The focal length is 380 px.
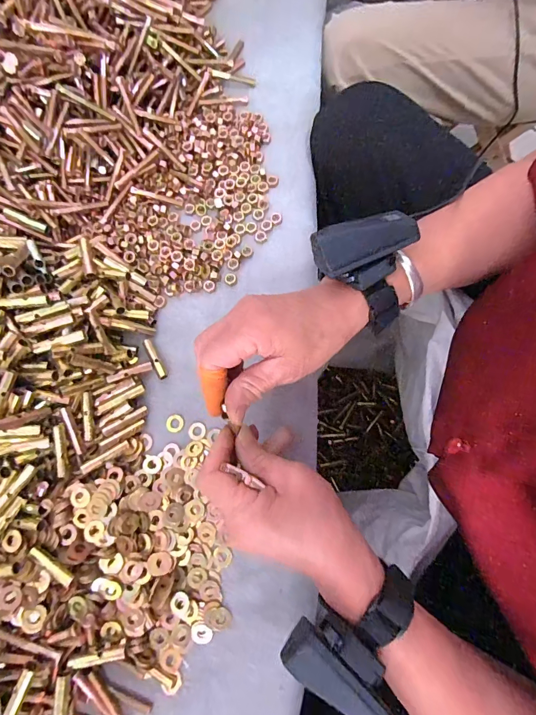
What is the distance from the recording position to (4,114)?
36.3 cm

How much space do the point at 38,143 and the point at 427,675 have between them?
20.78 inches

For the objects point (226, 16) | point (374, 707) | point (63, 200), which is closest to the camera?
point (374, 707)

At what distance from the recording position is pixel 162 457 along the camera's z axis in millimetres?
350

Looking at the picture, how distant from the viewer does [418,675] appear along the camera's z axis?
236 mm

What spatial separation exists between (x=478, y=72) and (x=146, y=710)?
30.35 inches

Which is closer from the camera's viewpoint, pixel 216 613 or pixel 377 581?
pixel 377 581

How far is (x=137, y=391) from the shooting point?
358 mm

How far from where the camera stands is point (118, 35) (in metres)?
0.387

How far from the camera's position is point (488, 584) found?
0.846ft

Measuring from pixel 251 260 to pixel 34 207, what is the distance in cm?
22.1

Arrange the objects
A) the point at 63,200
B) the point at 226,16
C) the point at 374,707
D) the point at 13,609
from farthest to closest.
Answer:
1. the point at 226,16
2. the point at 63,200
3. the point at 13,609
4. the point at 374,707

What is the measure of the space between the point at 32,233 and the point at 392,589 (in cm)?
44.4

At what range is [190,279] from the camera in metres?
0.393

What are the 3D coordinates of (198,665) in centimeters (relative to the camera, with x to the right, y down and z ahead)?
(-5.6, 25.0, 30.8)

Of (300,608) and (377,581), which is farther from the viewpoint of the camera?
(300,608)

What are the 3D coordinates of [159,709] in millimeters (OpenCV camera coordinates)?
(-86, 277, 299)

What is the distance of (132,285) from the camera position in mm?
384

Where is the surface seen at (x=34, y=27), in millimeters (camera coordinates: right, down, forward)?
(-211, -299, 344)

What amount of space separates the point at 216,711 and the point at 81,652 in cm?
11.6

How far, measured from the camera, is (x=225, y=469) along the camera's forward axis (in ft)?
0.887

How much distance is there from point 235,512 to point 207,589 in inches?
4.62

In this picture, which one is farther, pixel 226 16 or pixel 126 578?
pixel 226 16
